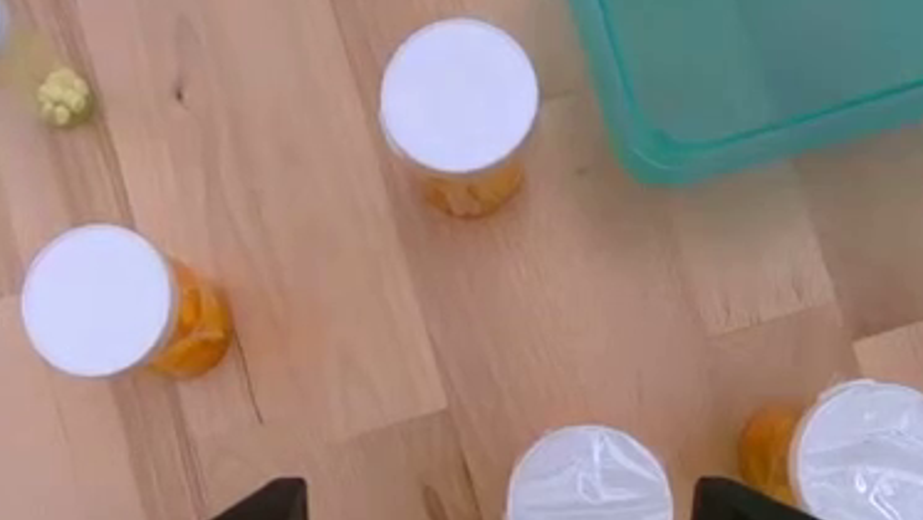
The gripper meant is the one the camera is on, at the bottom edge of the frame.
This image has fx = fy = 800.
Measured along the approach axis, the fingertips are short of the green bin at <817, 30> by 21.2 cm.
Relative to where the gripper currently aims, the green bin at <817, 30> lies 12.2 cm to the right and 7.3 cm up.
